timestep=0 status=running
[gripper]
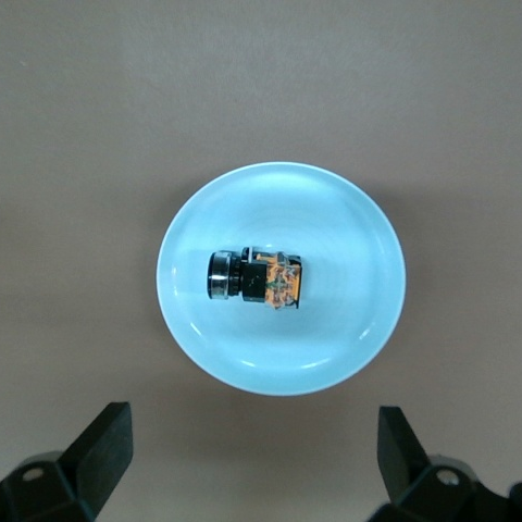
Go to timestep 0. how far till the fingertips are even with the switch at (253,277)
5.6 inches

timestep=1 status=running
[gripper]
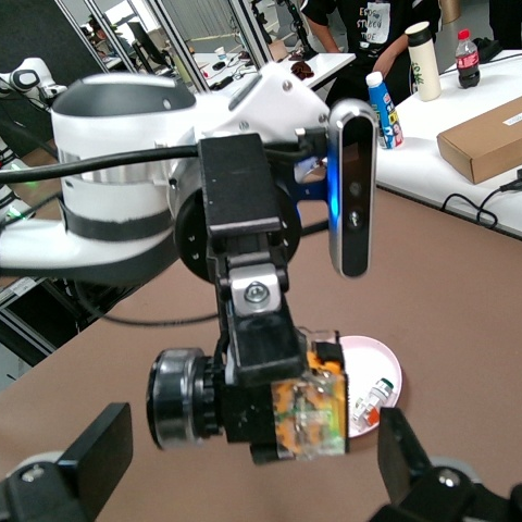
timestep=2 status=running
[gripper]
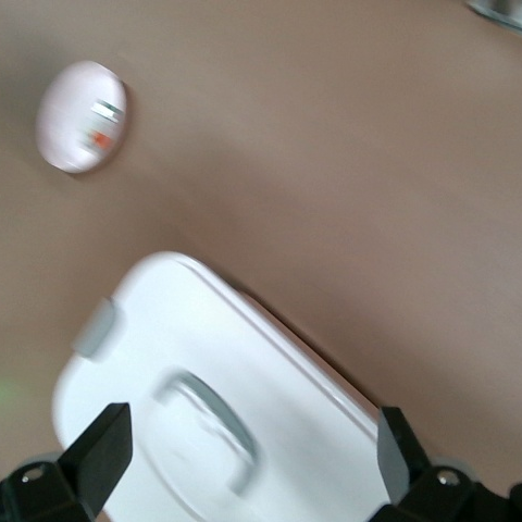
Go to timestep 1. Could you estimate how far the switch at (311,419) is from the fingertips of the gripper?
1.4 inches

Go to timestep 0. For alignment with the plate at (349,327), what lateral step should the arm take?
right by 2.5 inches

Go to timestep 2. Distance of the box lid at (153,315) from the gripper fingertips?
10.5 inches

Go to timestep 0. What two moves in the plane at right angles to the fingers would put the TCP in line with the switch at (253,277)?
left by 0.4 inches / up by 1.3 inches

